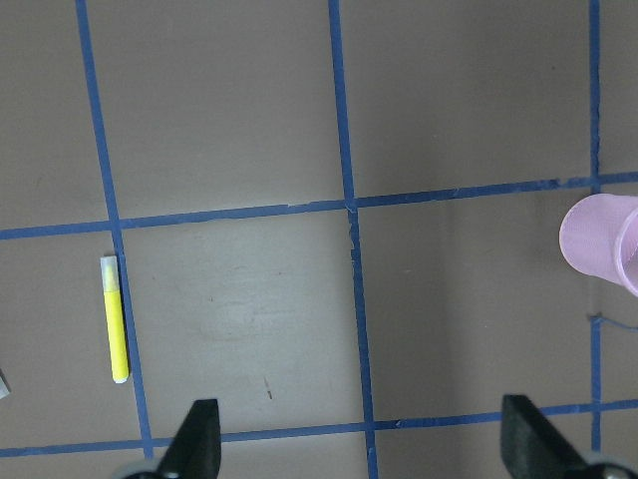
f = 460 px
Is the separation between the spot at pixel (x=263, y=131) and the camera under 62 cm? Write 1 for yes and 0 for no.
1
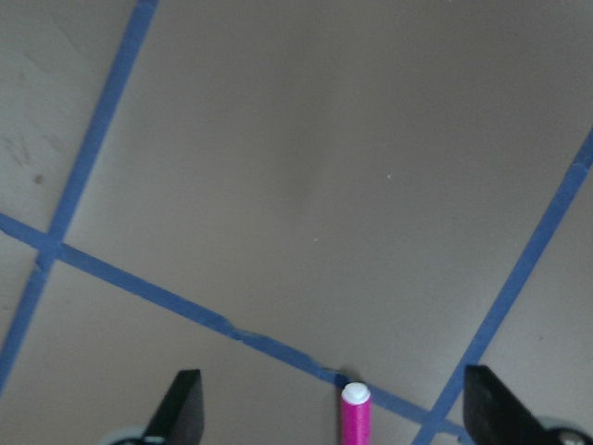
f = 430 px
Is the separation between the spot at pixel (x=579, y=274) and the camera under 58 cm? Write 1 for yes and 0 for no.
1
